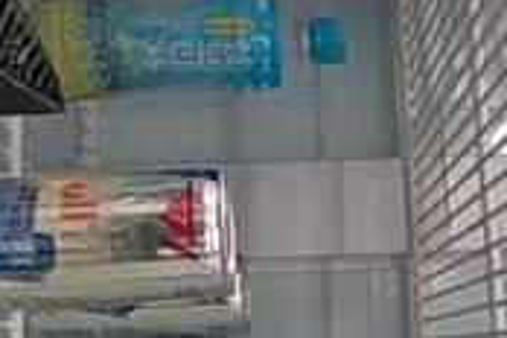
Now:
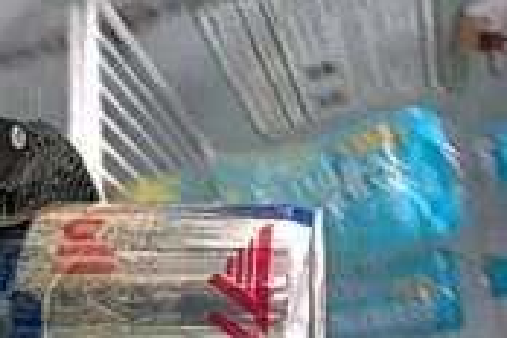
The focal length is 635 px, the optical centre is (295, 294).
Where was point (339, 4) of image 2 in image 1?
out of view
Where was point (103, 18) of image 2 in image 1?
out of view
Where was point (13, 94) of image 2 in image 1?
out of view
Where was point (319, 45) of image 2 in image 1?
out of view
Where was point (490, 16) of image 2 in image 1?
out of view
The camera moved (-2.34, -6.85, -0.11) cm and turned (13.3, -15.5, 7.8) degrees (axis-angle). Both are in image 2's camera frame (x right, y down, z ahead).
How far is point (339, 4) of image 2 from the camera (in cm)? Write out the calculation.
Same point in image 1: out of view, so can't triangulate
Estimated depth ≈ 38.0 cm
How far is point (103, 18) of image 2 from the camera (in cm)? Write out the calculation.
Same point in image 1: out of view, so can't triangulate
Estimated depth ≈ 35.1 cm
